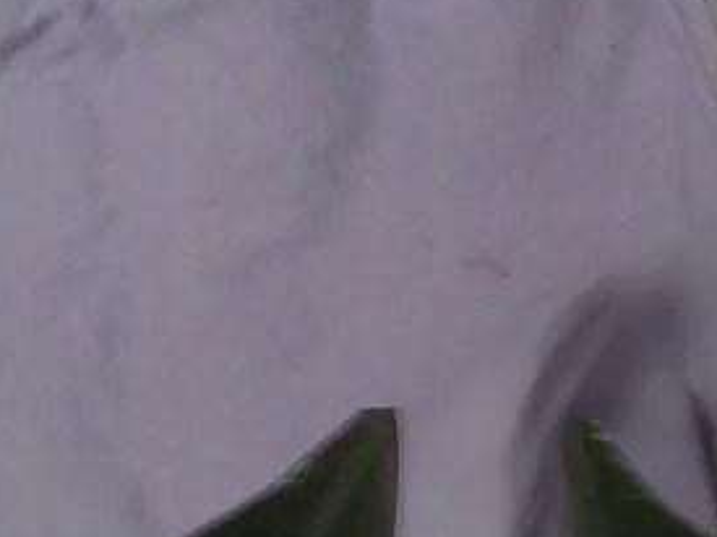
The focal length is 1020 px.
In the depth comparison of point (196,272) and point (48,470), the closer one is point (196,272).
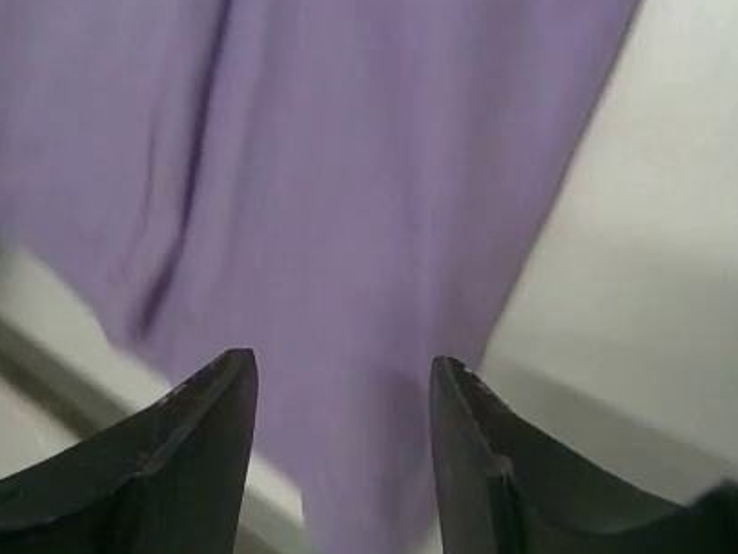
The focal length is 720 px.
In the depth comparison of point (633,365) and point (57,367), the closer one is point (633,365).
